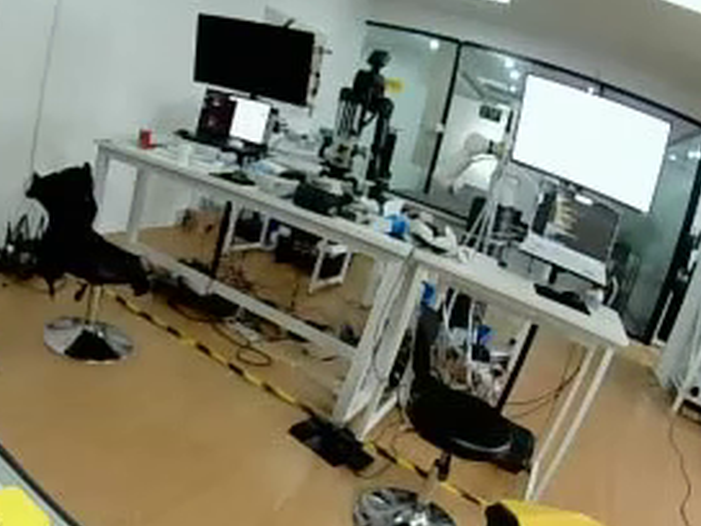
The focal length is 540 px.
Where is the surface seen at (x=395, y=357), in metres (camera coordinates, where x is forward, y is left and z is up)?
(1.965, -0.172, -0.336)

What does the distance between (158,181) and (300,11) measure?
2156mm

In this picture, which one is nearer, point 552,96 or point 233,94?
point 552,96

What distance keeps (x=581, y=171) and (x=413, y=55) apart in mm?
4108

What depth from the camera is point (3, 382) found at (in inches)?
62.59

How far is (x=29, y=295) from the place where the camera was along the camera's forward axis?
7.354ft

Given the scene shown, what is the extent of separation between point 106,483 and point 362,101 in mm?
3088

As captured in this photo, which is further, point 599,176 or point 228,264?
point 228,264

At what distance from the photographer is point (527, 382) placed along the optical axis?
329.1cm

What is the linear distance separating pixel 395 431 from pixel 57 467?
1.33 metres

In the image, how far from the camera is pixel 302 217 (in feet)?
6.13

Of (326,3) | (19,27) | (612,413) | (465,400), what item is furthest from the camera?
(326,3)

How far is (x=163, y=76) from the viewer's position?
10.698ft

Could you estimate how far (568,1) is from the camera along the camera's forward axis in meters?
4.01

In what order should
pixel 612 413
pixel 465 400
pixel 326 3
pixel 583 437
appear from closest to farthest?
1. pixel 465 400
2. pixel 583 437
3. pixel 612 413
4. pixel 326 3

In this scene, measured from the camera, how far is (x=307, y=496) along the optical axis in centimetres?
162.6

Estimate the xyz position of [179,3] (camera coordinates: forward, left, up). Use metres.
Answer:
(3.175, 1.029, 1.729)

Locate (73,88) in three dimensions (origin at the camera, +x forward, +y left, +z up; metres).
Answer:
(2.626, 1.486, 0.998)

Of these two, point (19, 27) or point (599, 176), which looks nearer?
point (599, 176)

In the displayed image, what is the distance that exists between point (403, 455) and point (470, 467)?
302 millimetres

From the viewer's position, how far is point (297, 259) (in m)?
3.94

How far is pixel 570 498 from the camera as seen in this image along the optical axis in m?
2.05

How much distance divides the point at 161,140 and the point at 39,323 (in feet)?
3.71
